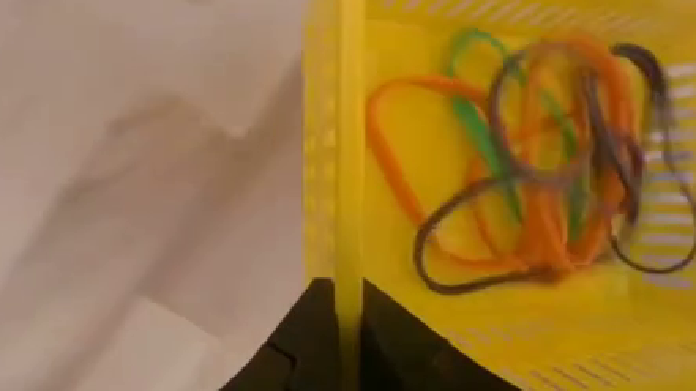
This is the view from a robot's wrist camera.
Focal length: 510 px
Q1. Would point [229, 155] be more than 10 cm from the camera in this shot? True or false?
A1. True.

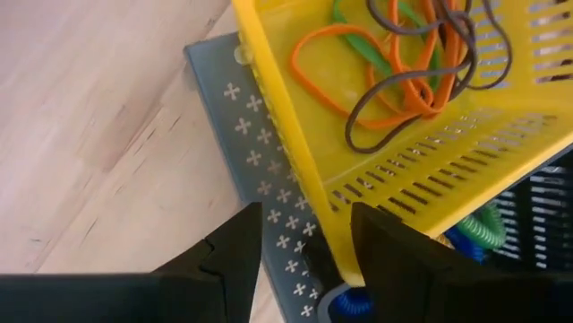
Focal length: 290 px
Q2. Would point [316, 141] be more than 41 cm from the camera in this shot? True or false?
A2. False.

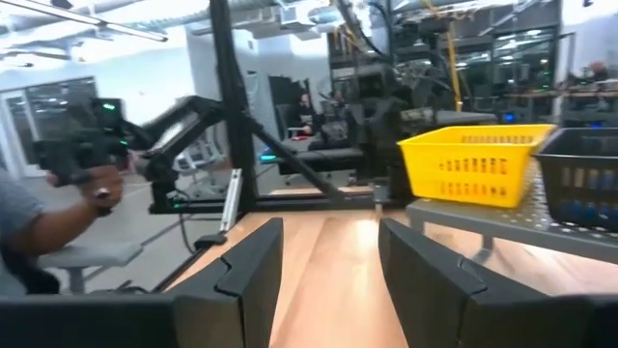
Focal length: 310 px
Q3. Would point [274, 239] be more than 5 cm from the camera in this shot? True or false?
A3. True.

